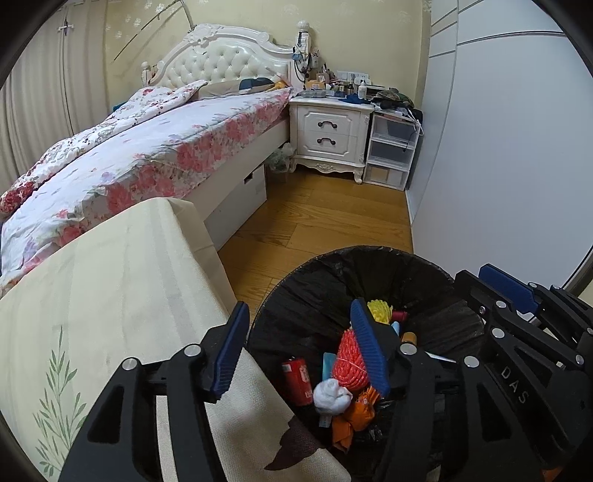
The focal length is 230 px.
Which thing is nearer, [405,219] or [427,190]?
[427,190]

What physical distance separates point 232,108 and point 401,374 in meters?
1.097

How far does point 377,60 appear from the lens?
1.188m

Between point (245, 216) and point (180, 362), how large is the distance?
3.824 ft

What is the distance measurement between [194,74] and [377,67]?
1.582m

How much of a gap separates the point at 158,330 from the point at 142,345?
18 millimetres

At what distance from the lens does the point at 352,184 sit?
4.931ft

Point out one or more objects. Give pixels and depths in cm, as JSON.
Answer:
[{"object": "white crumpled wad", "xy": [331, 397], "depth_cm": 20.0}]

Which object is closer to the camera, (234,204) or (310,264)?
(310,264)

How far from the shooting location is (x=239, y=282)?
93.4cm

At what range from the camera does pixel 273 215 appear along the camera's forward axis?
124.1 cm

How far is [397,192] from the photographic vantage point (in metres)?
1.462

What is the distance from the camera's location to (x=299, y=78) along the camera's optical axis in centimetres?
136.6

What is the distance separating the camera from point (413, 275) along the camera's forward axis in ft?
0.926

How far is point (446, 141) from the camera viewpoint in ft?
2.413

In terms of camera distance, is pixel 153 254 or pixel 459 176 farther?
pixel 459 176

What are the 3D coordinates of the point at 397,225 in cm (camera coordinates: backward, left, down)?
(-120.9, -55.3, -13.7)

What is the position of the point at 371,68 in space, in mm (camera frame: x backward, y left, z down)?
(-1247, -540, -1363)
